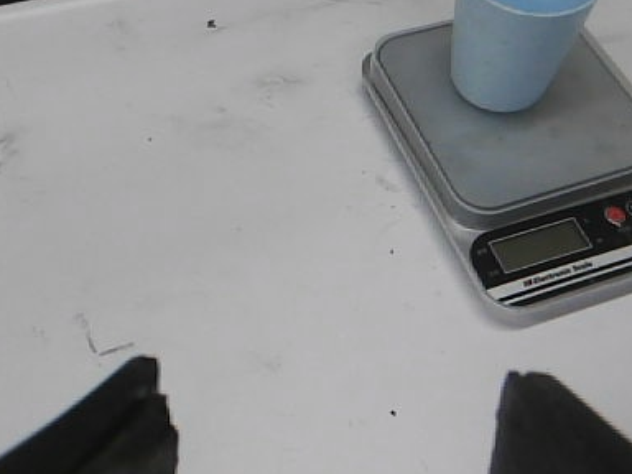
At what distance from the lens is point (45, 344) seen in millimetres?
415

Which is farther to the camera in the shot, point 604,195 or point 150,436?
point 604,195

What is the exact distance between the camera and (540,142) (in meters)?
0.455

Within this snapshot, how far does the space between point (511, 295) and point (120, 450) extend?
343 mm

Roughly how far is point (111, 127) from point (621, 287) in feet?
1.026

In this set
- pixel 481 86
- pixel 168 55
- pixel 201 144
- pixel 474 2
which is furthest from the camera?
pixel 168 55

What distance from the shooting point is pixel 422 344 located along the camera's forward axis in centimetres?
42.2

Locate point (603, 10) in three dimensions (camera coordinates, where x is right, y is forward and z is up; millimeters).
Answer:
(209, 581, 164)

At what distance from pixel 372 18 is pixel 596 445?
506 millimetres

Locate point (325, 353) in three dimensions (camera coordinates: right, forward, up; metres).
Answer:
(0.005, 0.417, -0.060)

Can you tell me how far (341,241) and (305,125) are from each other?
0.090 metres

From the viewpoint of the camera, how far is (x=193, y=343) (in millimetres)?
419

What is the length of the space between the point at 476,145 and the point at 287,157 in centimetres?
11.5

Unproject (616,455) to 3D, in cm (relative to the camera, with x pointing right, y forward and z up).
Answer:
(3.3, 8.9, -2.4)

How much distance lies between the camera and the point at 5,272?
43.9 cm

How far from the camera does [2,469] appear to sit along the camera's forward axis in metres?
0.085

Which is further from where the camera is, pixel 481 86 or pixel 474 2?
pixel 481 86

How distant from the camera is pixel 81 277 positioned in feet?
1.438

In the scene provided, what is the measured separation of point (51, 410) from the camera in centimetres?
39.6

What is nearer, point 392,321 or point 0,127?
point 392,321

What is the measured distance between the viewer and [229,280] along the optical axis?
0.440 m

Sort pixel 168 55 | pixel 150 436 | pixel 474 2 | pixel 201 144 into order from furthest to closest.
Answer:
pixel 168 55 → pixel 201 144 → pixel 474 2 → pixel 150 436
